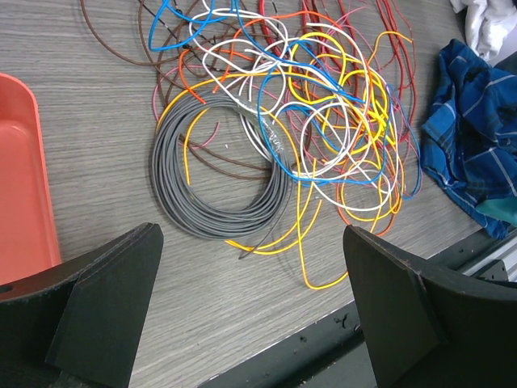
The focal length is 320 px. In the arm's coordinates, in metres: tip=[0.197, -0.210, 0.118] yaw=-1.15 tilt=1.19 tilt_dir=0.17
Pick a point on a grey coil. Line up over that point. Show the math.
Grey coil: at (212, 180)
Going straight down, the gripper lands at: (178, 248)
Error right in the image ≈ 0.023 m
Error up in the image ≈ 0.054 m
Image right, in the arm's axes = (cos(yaw), sin(yaw)) = (cos(-1.15), sin(-1.15)) = (0.408, -0.913)
Image up, in the arm's axes = (-sin(yaw), cos(yaw)) = (0.913, 0.408)
Move = error right · image right + error up · image up = 0.023 · (0.408, -0.913) + 0.054 · (0.913, 0.408) = (0.059, 0.001) m
Goal = tip + move = (0.197, -0.210) + (0.059, 0.001) = (0.256, -0.209) m
Distance to move = √(0.059² + 0.001²) = 0.059 m
Already lined up (within 0.02 m)? 0.059 ≥ 0.02, so no
